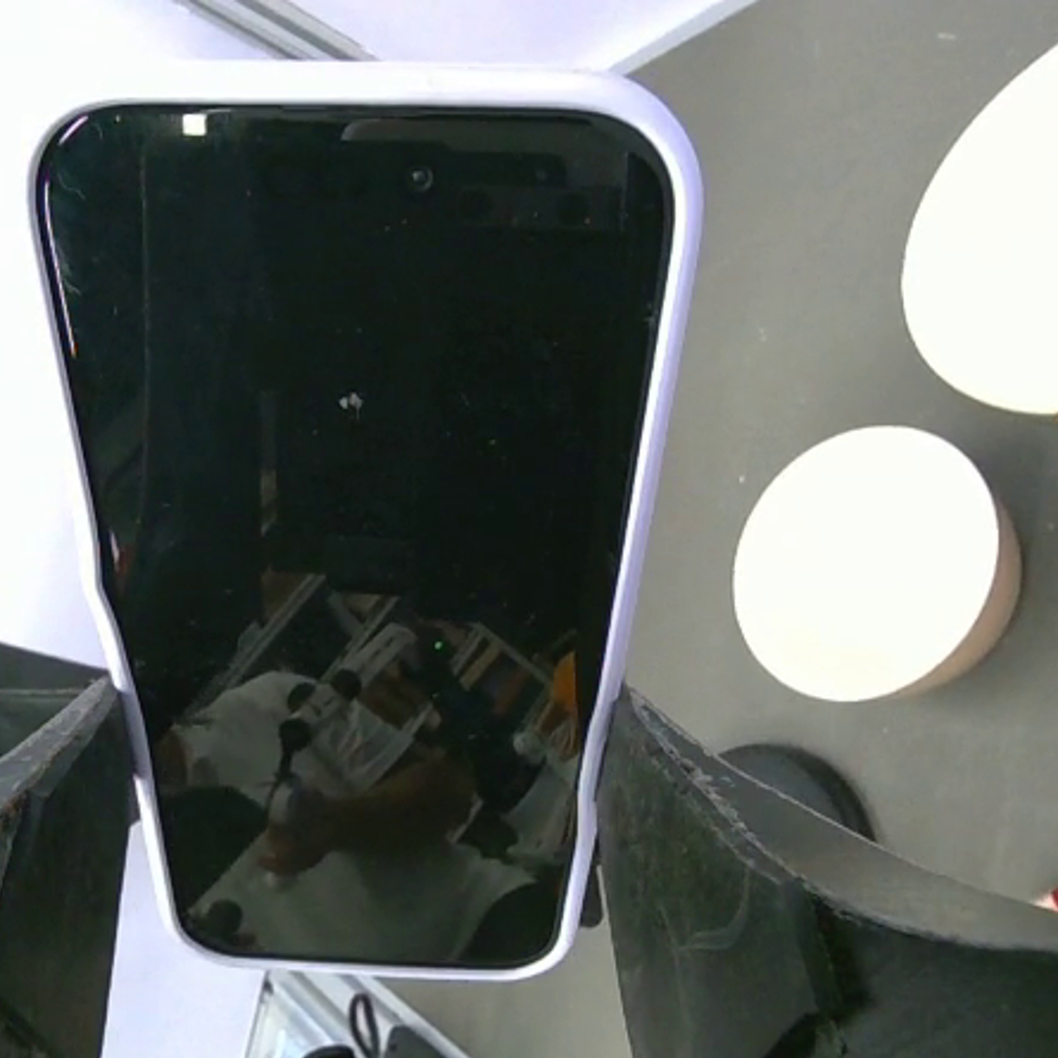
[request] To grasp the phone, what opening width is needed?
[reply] About 2.9 in across.
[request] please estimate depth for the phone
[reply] 4.2 in, roughly.
